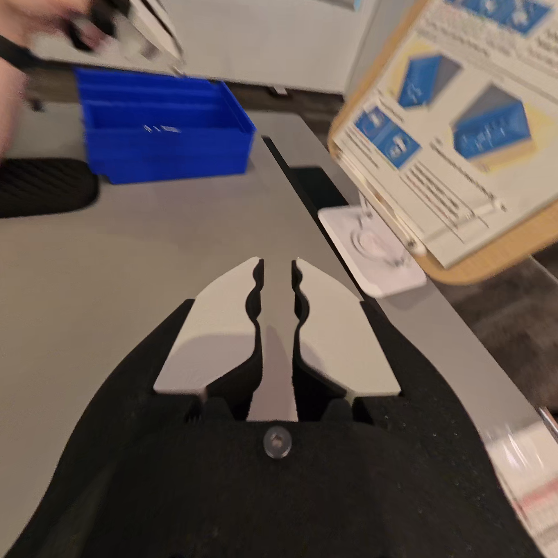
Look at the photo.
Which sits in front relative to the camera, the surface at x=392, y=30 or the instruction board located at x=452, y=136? It looks like the instruction board located at x=452, y=136 is nearer.
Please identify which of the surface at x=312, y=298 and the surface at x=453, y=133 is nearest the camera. That's the surface at x=312, y=298.
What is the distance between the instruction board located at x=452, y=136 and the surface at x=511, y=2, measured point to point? It comes to 0.126 m.
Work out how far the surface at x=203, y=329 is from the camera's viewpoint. About 0.080 m from the camera.
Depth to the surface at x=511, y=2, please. Somewhere near 0.246 m.
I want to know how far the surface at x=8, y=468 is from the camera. It's 0.219 m away.
